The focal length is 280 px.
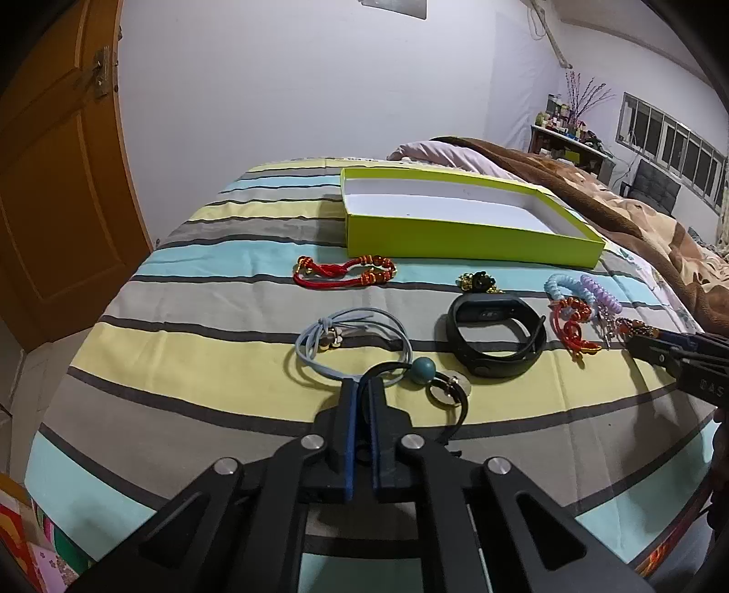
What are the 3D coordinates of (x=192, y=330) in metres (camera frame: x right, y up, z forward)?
(-0.102, -0.010, 0.149)

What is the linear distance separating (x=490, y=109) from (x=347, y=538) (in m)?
2.172

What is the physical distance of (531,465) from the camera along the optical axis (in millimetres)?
96

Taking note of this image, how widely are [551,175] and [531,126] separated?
186.0 centimetres

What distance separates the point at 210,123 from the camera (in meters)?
0.831

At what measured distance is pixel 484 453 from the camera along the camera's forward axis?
4.10 inches

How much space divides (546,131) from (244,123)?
227.3 centimetres

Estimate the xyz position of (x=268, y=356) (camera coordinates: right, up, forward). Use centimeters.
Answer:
(-4.8, -2.2, 14.0)

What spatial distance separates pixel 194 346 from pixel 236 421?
57 mm

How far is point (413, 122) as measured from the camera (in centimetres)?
125.6

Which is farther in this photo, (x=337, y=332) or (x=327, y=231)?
(x=327, y=231)

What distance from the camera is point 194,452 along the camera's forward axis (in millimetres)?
96

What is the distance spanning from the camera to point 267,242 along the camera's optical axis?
0.221 m

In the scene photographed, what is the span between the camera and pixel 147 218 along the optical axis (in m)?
0.936

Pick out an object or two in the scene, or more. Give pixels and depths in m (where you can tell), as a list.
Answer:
- bed (182, 411): 0.110 m
- black cord (463, 400)
- blue hair tie (346, 339)

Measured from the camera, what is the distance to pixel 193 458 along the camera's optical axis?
9.4 cm

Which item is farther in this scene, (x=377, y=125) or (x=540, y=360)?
(x=377, y=125)

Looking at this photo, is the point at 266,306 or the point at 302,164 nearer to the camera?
the point at 266,306
